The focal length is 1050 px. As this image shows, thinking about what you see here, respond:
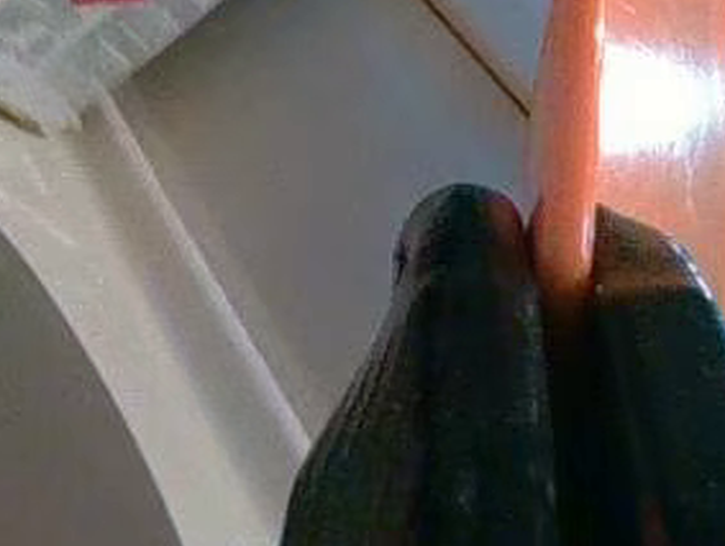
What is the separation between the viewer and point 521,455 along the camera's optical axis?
0.209ft

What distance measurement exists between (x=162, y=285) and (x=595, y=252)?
1.432 ft

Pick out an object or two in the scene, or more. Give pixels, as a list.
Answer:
- plate (687, 8)

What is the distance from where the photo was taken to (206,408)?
47.3 centimetres

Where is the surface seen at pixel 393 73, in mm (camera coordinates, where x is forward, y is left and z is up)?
(503, -15, 97)

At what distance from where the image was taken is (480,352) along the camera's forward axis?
0.069 meters

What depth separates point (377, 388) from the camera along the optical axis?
7.1cm

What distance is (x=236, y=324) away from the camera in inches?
19.38

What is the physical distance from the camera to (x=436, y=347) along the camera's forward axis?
70 mm

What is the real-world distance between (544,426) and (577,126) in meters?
0.028

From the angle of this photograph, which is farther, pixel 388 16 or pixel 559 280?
pixel 388 16

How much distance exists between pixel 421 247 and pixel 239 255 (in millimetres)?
427

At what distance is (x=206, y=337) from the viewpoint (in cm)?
49.0

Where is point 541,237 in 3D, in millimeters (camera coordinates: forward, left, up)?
(82, -14, 3)

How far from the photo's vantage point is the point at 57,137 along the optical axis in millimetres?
538
